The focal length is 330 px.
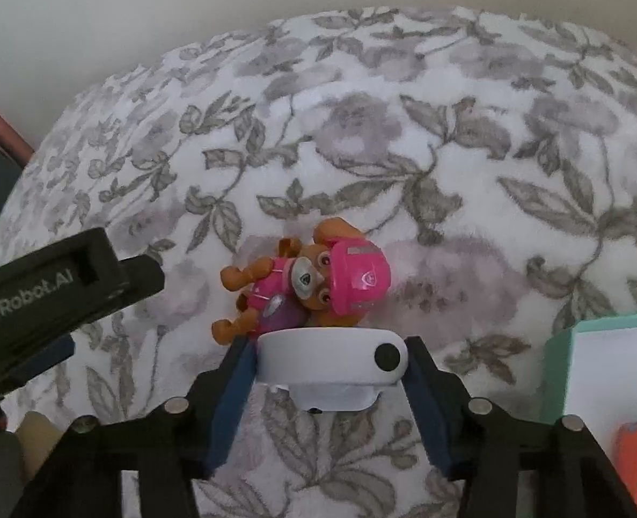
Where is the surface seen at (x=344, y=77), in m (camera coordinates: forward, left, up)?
(0.226, -0.019, 0.139)

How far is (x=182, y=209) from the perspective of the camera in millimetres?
219

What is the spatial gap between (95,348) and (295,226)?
17.3 centimetres

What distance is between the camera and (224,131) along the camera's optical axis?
0.796 feet

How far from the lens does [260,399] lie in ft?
0.48

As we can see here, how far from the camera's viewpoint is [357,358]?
10.2 cm

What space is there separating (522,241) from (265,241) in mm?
136

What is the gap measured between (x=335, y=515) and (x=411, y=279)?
0.12 m

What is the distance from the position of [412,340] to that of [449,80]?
0.606ft

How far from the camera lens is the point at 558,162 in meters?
0.14

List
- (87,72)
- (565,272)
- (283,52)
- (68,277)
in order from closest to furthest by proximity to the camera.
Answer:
(68,277) < (565,272) < (283,52) < (87,72)

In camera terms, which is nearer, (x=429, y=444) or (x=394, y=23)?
(x=429, y=444)

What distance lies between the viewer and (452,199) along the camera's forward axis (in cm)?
15.7

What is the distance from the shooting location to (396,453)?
0.393ft

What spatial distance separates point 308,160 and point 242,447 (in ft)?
0.55

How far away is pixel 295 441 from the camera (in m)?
0.13

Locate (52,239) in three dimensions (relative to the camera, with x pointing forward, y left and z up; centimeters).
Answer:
(28.5, 30.2, 2.1)

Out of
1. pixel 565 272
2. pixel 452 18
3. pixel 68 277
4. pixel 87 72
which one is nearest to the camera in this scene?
pixel 68 277

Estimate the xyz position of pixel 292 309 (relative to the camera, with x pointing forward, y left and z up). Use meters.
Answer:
(0.139, 0.011, -0.021)

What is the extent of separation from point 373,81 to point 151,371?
0.806ft

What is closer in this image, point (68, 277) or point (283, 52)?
point (68, 277)

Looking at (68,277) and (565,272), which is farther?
(565,272)

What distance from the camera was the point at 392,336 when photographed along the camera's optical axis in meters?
0.11
